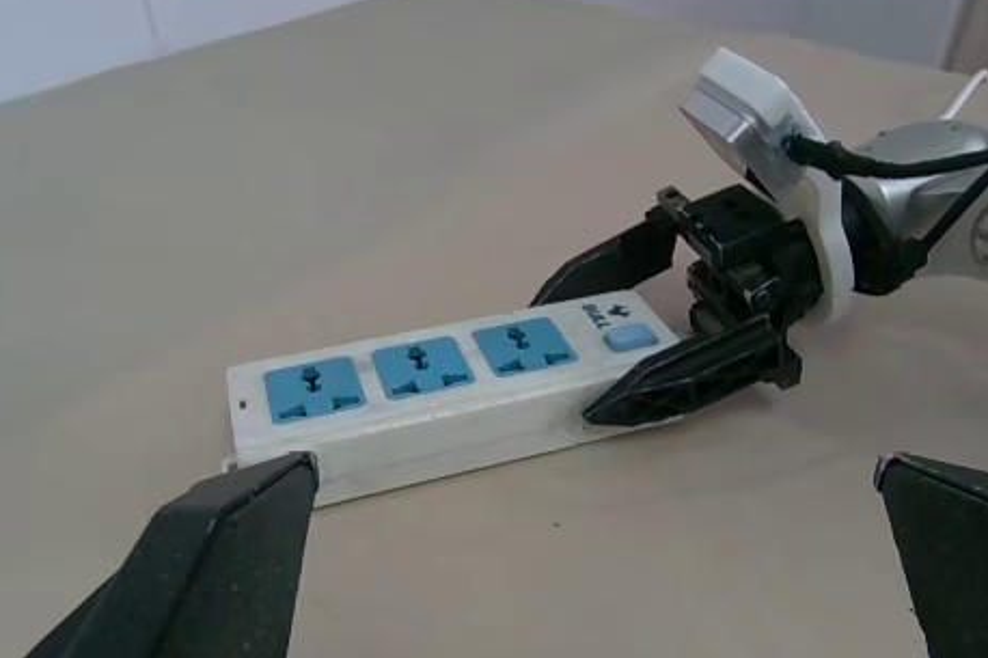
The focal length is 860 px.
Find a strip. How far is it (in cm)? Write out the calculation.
Location: (451, 374)
Edges: (237, 444), (632, 365)
Span in the image = √((632 - 237)² + (444 - 365)²) = 403 px
Physical span ≈ 15.2 cm
Distance from the camera = focal length · physical span / span in the image = 860 · 15.2 / 403 = 32.4 cm
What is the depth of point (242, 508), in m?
0.080
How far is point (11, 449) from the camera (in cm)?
34.7
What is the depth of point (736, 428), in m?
0.353
